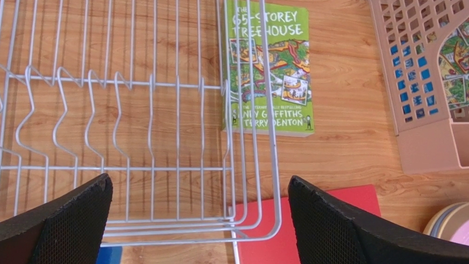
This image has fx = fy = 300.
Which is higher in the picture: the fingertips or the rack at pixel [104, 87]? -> The rack at pixel [104, 87].
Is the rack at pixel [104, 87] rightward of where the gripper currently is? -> No.
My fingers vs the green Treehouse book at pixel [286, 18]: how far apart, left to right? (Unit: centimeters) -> 12.7 cm right.
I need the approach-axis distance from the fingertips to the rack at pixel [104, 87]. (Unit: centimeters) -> About 22.9 cm.
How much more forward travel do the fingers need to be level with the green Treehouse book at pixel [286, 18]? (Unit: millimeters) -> About 356 mm.
